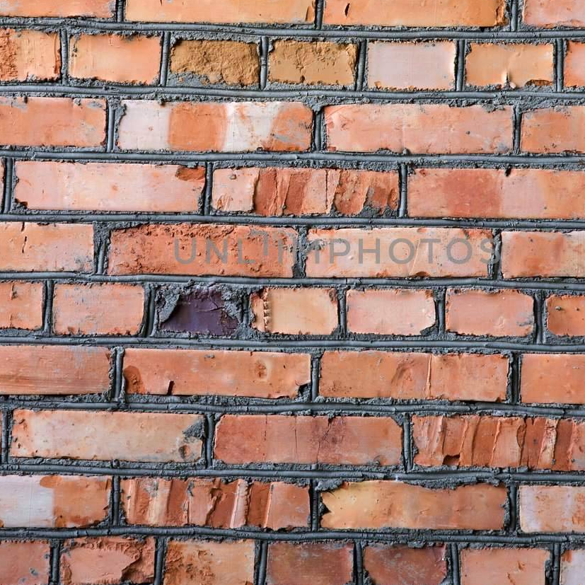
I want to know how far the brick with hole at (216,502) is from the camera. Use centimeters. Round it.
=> 98
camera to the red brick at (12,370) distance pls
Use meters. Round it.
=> 0.98
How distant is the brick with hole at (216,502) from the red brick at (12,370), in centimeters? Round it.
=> 31
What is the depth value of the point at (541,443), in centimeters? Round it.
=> 98
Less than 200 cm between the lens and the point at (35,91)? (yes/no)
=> yes
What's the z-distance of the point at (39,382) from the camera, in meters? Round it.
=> 0.98
